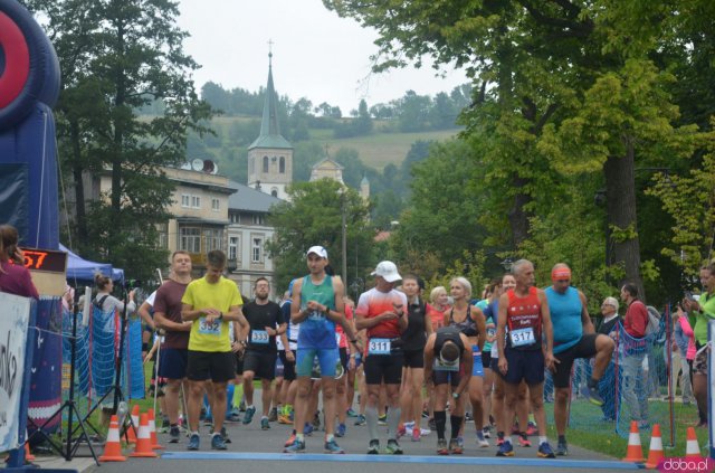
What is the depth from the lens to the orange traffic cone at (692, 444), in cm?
1170.3
